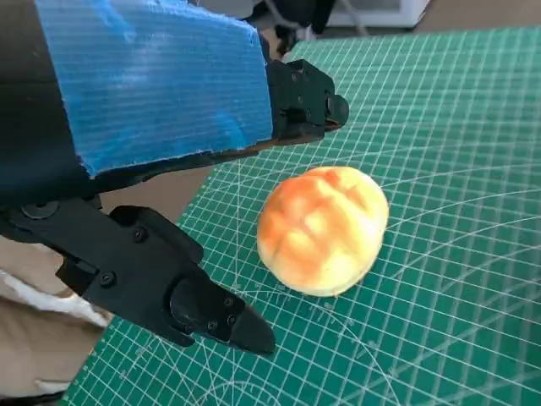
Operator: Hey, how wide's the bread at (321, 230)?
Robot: My estimate is 7 centimetres.
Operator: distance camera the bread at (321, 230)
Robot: 17 centimetres.
